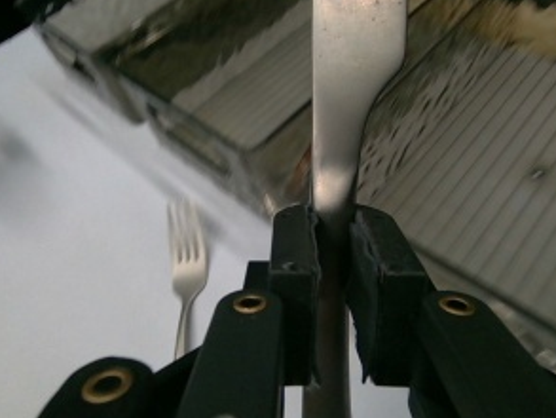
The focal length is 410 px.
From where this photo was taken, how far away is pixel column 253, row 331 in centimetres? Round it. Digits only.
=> 6
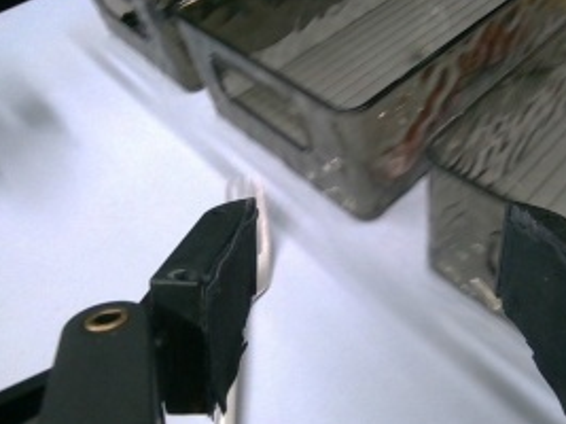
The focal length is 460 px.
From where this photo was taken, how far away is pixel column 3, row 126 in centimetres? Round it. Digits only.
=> 38
